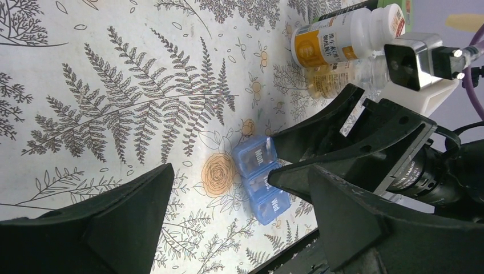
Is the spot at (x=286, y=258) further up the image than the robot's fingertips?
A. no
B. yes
A
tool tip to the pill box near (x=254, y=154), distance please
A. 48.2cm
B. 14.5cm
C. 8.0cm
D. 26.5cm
C
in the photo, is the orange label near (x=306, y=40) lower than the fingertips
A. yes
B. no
B
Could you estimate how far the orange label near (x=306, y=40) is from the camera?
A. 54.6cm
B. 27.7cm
B
